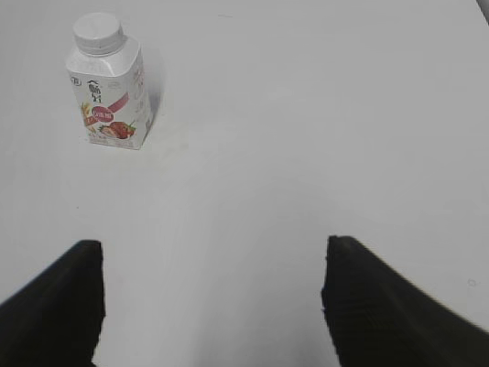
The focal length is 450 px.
How far is the cap at (x=98, y=32) displaced sideways from the gripper fingers?
A. 3.5 inches left B. 3.5 inches right
-> A
Still short of the cap at (x=98, y=32) after the jaws advance 8 inches straight ahead?
A. No B. Yes
-> B
Up or down, and how much, to bring the fingers in line with the cap at (x=98, y=32) in the wrist camera picture?
A. 1.2 inches down B. 1.2 inches up
-> B
